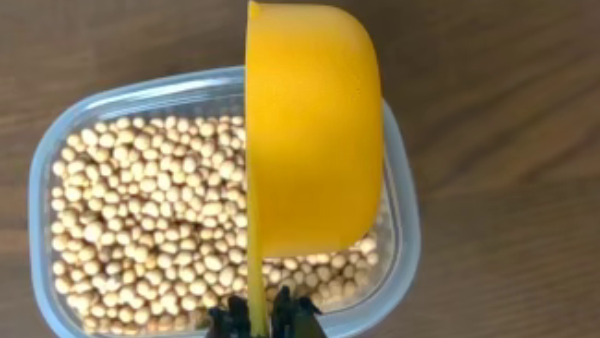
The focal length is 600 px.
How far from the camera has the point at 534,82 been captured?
338mm

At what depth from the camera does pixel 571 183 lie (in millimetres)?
323

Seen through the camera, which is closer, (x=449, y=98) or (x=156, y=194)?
(x=156, y=194)

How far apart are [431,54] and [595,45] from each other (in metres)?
0.090

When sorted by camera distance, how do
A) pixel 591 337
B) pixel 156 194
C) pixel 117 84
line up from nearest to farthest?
pixel 156 194 < pixel 591 337 < pixel 117 84

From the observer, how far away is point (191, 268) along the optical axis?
0.830ft

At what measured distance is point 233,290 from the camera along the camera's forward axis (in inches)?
10.05

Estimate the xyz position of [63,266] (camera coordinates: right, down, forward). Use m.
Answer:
(-0.098, 0.041, 0.242)

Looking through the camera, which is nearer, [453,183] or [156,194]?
[156,194]

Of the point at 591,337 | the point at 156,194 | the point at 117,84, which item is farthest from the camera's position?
the point at 117,84

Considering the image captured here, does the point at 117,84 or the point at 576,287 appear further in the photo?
the point at 117,84

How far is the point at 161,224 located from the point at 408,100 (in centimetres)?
15.4

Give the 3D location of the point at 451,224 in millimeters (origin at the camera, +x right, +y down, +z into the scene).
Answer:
(77, 28, 317)

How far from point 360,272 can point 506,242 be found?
0.300 ft

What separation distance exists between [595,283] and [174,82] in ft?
0.744

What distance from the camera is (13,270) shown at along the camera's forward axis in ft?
1.014

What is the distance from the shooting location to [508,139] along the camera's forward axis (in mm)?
330

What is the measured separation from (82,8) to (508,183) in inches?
10.27

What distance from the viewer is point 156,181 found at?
0.261 metres

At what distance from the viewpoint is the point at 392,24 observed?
34.4cm

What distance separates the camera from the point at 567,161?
326mm

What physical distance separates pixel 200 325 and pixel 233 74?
10.6 cm

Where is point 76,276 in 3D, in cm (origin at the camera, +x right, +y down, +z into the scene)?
(-9.2, 4.4, 24.2)
